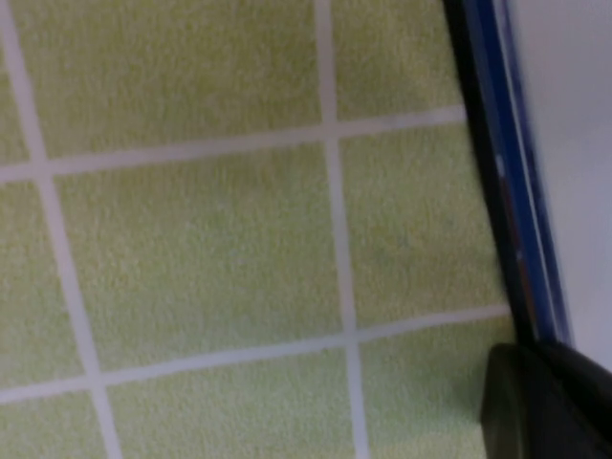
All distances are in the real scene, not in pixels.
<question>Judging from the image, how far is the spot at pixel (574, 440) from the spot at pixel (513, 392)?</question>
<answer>around 1.7 centimeters</answer>
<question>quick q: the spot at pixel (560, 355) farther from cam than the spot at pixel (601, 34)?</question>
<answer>nope</answer>
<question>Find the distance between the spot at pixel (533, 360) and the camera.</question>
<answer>around 9.9 centimeters</answer>
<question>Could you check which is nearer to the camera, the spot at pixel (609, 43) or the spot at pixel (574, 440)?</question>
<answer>the spot at pixel (574, 440)</answer>
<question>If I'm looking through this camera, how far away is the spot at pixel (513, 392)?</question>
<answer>around 9.3 centimeters</answer>
